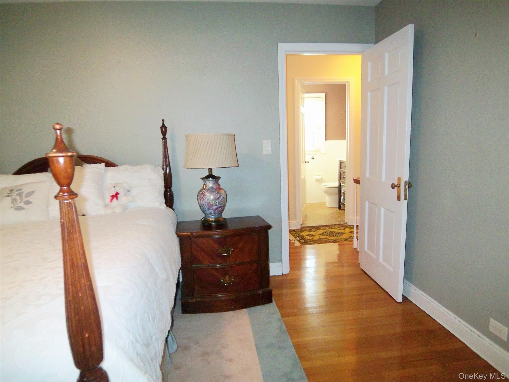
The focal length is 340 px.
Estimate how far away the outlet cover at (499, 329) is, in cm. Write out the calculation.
Endpoints: (490, 318), (506, 341)
Real size ~ 15.4 cm
Size in the image = sqrt((506 - 490)**2 + (341 - 318)**2) = 28 px
Depth = focal length * real size / size in the image = 340 * 15.4 / 28 = 187.0 cm
